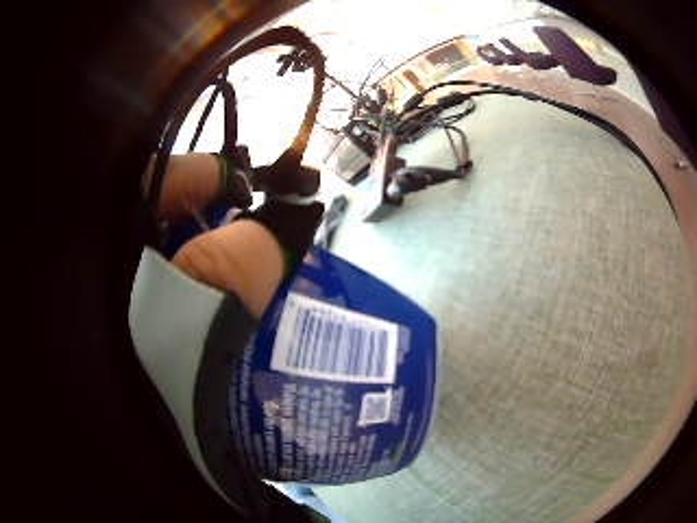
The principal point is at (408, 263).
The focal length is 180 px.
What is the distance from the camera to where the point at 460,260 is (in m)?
0.102

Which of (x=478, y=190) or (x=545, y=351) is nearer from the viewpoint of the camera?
(x=545, y=351)

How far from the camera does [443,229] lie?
124 millimetres

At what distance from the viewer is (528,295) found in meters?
0.067

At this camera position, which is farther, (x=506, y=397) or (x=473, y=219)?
(x=473, y=219)

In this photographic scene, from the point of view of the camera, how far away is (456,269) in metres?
0.102

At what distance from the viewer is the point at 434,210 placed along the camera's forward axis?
14.1 cm

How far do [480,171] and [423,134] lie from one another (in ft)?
0.701

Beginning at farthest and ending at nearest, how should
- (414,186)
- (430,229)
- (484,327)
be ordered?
(430,229) > (414,186) > (484,327)

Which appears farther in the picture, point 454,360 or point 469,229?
point 469,229

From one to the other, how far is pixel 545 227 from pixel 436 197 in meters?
0.097

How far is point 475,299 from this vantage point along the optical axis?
8.5cm

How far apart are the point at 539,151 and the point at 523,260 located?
87 millimetres

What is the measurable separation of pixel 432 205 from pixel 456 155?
6.1cm

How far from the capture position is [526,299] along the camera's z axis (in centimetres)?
6.7

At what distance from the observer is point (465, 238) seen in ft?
0.353

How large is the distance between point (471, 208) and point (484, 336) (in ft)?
0.273

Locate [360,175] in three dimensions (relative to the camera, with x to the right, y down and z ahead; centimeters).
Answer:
(-10.5, -19.2, 35.0)

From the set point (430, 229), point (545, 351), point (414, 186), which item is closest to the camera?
point (545, 351)

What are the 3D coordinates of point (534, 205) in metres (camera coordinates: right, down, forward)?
(0.070, -0.032, 0.079)

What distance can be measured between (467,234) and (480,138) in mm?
119

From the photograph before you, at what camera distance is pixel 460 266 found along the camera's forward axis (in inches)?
3.95

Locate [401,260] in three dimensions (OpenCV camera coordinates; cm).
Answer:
(-0.5, -0.3, 14.2)
